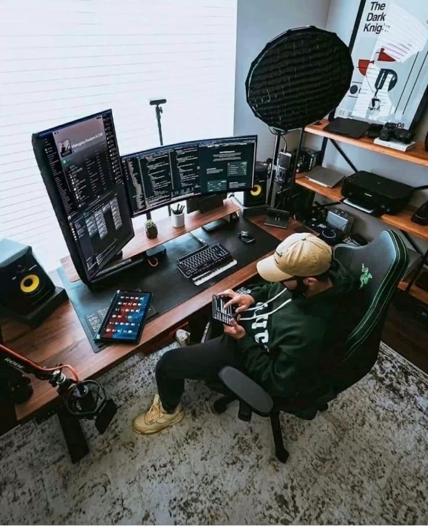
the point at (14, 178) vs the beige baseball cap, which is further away the point at (14, 178)
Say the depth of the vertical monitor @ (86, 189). 130 cm
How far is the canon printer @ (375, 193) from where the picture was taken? 197 cm
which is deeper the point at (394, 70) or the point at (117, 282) the point at (394, 70)
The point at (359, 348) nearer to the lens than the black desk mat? yes
